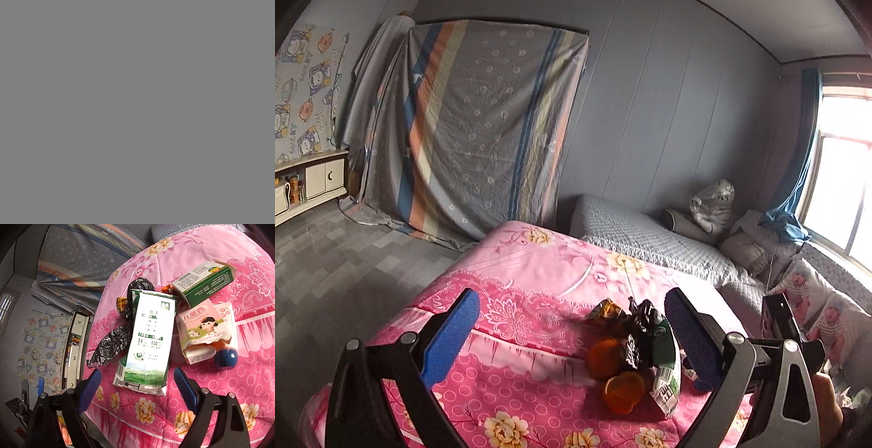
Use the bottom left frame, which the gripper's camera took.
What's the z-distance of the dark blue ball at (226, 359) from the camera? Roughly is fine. 84 mm.
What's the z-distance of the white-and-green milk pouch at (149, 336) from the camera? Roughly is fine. 135 mm.
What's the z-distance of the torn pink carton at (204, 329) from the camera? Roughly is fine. 99 mm.
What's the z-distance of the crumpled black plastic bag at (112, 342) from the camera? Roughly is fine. 183 mm.
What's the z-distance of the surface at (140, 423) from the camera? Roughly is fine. 155 mm.
